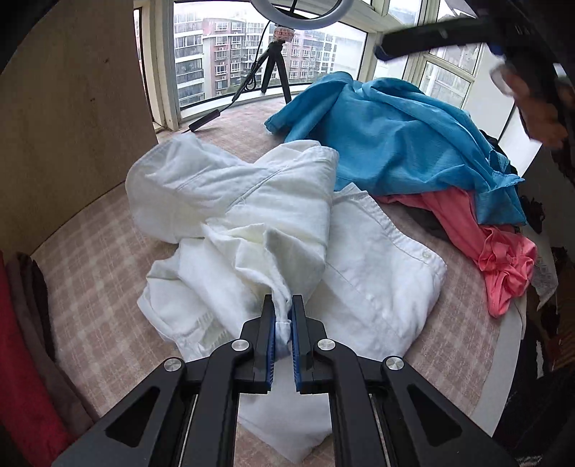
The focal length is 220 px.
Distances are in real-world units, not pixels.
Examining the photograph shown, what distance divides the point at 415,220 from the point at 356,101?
0.632ft

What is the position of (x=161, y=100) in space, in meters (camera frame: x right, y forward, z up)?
(-0.248, 0.328, 0.291)

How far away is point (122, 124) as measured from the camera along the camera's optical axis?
0.229 m

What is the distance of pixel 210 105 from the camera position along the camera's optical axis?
0.428m

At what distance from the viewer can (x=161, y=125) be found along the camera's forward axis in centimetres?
36.8

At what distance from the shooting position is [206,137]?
1.138ft

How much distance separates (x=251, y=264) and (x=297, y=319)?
1.74 inches

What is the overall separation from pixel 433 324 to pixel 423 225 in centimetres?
13.8

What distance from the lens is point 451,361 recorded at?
0.490 ft

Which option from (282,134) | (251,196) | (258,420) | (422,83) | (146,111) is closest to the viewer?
(258,420)

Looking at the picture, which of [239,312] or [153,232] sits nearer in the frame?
[239,312]

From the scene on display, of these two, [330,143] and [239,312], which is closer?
[239,312]

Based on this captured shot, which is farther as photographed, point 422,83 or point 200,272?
point 422,83

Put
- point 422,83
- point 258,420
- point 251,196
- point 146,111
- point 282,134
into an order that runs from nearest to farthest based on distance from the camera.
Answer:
point 258,420, point 251,196, point 146,111, point 282,134, point 422,83

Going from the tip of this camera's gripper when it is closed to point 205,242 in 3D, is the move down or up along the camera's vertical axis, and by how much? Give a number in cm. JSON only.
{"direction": "up", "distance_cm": 3.6}

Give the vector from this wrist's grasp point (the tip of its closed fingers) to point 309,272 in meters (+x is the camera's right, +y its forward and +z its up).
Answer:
(0.016, 0.008, 0.017)

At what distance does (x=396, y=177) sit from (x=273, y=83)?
0.559m

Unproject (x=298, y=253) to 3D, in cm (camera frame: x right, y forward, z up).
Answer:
(0.8, 13.3, -0.6)

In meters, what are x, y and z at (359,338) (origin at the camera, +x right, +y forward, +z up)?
(0.053, 0.140, -0.067)

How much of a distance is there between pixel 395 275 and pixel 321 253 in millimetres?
80

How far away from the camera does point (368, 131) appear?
25.3cm

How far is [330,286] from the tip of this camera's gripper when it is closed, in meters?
0.045

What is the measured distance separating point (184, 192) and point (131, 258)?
10.7 cm

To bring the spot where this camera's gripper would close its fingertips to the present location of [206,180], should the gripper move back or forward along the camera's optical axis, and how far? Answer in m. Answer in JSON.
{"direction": "forward", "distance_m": 0.028}

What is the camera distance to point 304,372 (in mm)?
67

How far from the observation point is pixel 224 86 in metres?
0.446

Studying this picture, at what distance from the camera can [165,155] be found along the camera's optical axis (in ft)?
0.540
